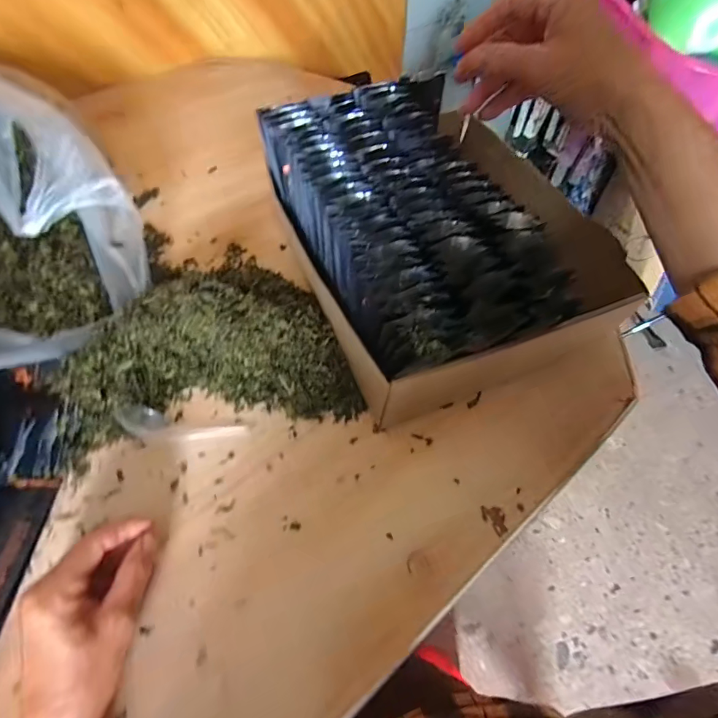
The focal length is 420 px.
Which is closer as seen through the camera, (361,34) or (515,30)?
(515,30)

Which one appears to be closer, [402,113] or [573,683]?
[402,113]

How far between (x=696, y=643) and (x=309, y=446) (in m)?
1.14

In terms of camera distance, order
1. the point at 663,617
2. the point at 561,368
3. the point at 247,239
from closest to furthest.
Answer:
the point at 561,368, the point at 247,239, the point at 663,617

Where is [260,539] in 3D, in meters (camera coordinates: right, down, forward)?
(-0.078, 0.143, 0.332)

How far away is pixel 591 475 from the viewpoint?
3.659 ft

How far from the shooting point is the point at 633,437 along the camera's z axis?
45.26 inches

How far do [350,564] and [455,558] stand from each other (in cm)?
8.4

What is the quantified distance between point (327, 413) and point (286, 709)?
0.703 feet

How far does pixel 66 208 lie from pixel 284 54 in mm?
582

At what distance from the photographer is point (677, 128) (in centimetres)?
25.2

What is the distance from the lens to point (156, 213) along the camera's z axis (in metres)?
0.52

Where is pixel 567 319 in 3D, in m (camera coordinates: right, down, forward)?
(0.164, -0.031, 0.328)

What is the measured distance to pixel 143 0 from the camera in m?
0.65

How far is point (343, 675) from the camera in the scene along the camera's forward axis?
0.29 m

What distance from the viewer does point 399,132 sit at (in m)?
0.42

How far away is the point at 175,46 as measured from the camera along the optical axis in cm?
70.7

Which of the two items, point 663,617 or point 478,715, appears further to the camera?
point 663,617

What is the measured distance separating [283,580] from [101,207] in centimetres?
42.0

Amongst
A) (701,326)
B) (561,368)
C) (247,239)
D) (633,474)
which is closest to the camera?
(701,326)

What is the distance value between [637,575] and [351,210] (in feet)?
3.77

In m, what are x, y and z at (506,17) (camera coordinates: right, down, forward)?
(0.102, -0.236, 0.289)

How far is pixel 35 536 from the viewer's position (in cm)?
32.4
